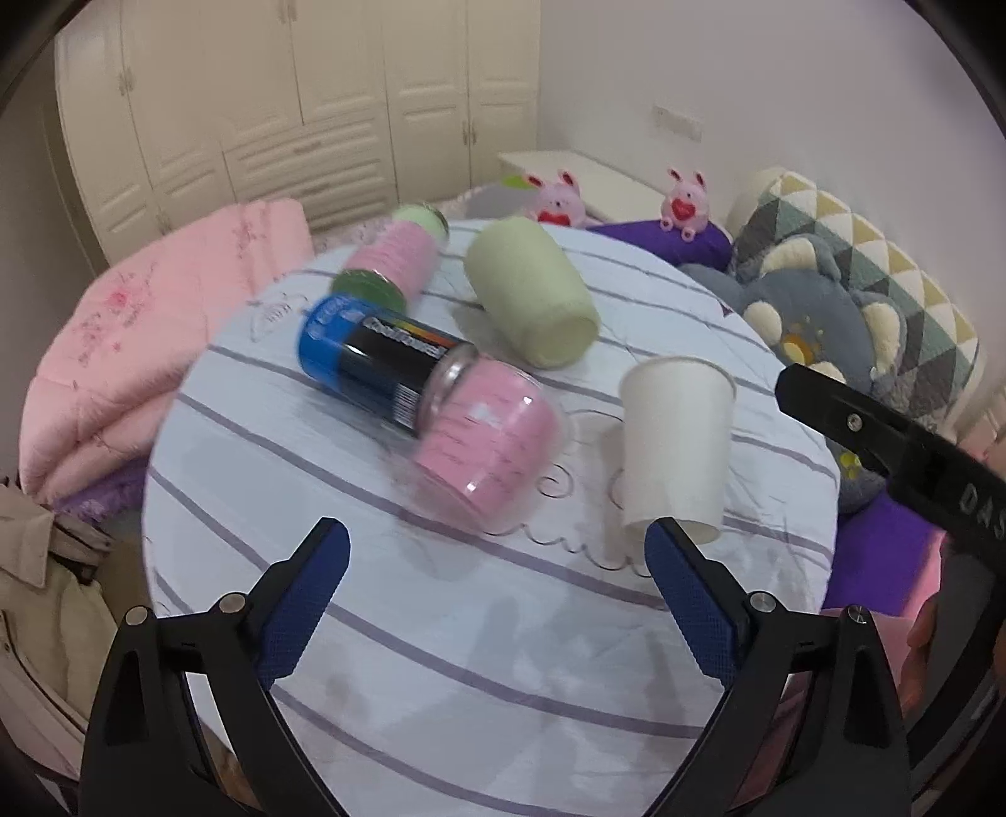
### What's the pink cup at pixel [490, 440]'s width?
1: 5.9cm
2: 9.0cm
1

### What is the distance between the pink cup at pixel [490, 440] and the white paper cup at pixel [679, 401], measured point to point?
1: 20.0cm
2: 9.6cm
3: 4.6cm
2

### How wide is the blue-and-black can, for grasping purposes?
1: 10.1cm
2: 6.1cm
2

